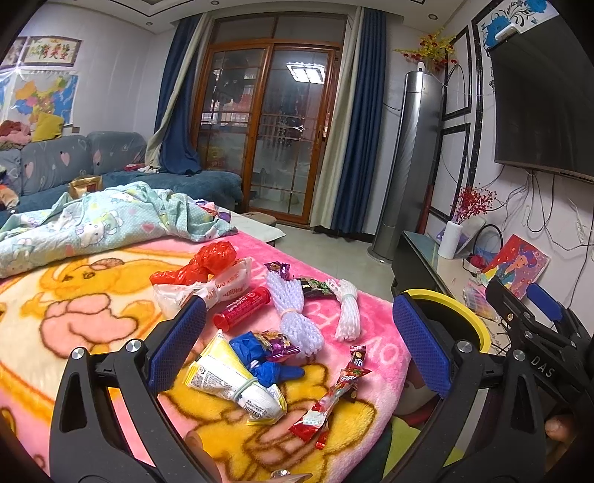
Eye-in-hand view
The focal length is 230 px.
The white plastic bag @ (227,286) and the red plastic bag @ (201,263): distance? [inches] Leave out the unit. 2.0
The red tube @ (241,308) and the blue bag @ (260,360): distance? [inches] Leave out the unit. 3.3
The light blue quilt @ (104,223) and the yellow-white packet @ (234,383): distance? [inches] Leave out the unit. 18.3
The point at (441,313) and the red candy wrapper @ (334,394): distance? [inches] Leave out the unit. 19.2
